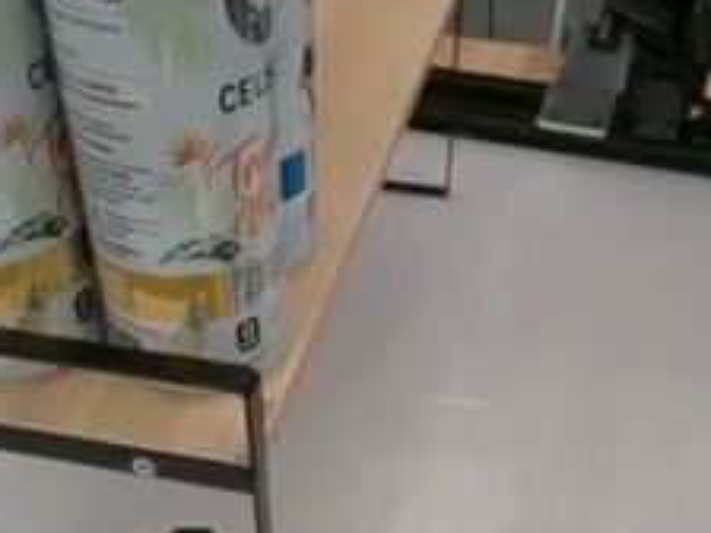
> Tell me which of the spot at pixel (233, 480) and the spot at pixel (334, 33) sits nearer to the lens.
The spot at pixel (233, 480)
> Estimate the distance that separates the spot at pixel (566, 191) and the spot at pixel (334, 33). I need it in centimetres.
About 23.8 cm
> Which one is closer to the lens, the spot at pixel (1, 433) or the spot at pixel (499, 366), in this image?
The spot at pixel (1, 433)
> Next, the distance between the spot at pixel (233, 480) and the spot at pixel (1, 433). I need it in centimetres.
About 7.5 cm
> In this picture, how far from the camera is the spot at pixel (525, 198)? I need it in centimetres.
About 70.1 cm
